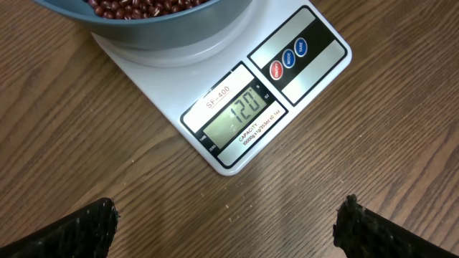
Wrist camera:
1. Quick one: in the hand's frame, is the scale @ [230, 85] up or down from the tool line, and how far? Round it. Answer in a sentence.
In the gripper's frame, the scale sits relative to its pointing line, up or down, at 0.02 m up.
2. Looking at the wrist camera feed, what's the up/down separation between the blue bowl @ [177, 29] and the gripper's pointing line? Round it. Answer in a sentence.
Relative to where the jaws point in the wrist view, the blue bowl is 0.07 m up.
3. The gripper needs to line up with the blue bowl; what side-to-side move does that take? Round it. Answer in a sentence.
The TCP must translate sideways to align with the blue bowl, by 0.03 m left.
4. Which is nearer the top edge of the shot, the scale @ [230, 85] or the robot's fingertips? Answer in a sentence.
The scale @ [230, 85] is nearer the top of the shot than the robot's fingertips.
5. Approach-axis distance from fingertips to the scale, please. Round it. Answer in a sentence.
Along the tool axis, the scale sits beyond the tool tip by 0.11 m.
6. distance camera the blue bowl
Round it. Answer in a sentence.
Along the camera's viewing axis, the blue bowl is 0.12 m out.
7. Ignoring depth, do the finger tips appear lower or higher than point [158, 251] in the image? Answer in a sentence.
In the image, the finger tips appear higher than point [158, 251].
